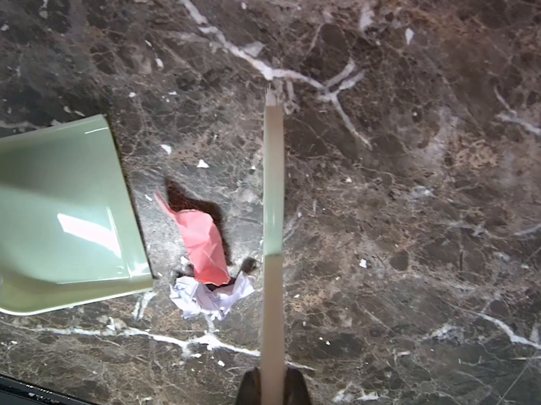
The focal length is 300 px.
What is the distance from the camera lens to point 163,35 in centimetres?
20.8

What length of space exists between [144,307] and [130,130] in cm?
14.3

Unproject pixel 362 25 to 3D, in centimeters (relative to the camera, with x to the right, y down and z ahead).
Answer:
(6.0, -10.9, 20.4)

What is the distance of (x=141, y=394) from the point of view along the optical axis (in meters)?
0.29

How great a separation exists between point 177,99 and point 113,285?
0.518 ft

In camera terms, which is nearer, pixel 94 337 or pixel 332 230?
pixel 332 230

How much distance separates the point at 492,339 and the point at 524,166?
0.476 ft

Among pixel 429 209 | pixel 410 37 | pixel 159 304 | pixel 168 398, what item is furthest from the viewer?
pixel 168 398

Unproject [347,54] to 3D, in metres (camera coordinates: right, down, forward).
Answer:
(0.052, -0.093, 0.209)

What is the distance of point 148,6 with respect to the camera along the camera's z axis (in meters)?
0.20

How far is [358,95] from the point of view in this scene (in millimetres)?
216

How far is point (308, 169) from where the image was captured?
229mm

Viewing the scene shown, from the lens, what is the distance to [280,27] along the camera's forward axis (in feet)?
0.67

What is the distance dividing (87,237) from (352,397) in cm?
27.7

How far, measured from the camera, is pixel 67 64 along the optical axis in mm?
213

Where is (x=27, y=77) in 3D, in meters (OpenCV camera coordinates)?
(-0.172, -0.083, 0.216)

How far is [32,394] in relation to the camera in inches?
11.68

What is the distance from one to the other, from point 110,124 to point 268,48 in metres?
0.12

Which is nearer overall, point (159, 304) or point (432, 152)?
point (432, 152)

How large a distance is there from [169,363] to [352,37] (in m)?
0.30

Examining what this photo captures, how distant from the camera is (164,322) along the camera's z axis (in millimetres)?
268

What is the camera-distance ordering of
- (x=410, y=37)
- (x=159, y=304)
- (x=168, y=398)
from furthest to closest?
(x=168, y=398)
(x=159, y=304)
(x=410, y=37)
